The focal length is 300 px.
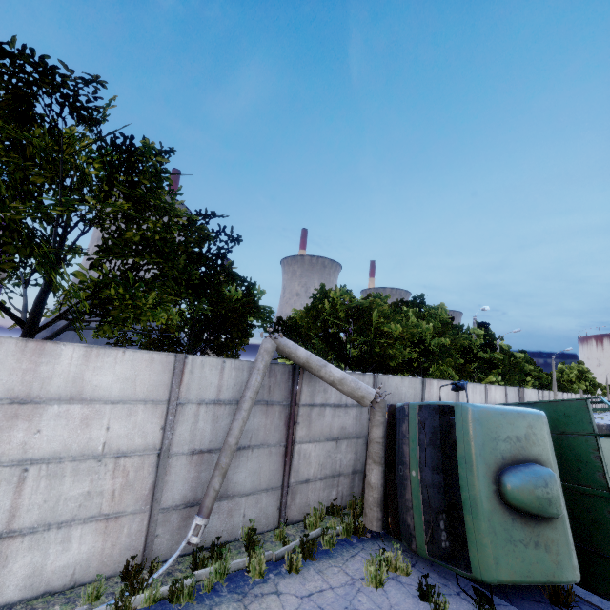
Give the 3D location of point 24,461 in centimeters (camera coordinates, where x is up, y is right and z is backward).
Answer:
(-237, -424, -461)

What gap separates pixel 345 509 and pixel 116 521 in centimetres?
574

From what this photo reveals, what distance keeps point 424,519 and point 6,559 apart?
271 inches

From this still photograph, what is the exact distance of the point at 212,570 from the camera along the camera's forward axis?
5.30m

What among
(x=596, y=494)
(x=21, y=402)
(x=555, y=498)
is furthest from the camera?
(x=596, y=494)

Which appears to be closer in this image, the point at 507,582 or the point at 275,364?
the point at 507,582

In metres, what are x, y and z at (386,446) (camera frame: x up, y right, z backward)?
(-3.52, 2.02, -7.58)

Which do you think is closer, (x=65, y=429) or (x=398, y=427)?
(x=65, y=429)

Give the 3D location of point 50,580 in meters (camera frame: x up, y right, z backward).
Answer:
(-4.18, -3.85, -4.62)

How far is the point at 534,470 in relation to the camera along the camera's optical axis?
17.5 ft

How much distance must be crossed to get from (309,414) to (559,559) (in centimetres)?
515

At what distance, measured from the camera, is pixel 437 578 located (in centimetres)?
588

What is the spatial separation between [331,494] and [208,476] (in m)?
3.64

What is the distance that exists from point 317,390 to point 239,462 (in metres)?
2.51

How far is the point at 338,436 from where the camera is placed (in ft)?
27.5

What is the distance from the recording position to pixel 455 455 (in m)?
7.14

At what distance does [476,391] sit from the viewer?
45.9 feet

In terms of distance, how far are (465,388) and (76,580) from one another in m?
7.47

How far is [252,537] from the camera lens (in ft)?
20.0

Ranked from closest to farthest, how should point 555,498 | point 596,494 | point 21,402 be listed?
point 21,402 → point 555,498 → point 596,494

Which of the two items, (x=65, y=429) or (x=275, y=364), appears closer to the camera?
(x=65, y=429)

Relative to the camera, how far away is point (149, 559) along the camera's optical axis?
17.7 ft

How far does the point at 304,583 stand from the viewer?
212 inches
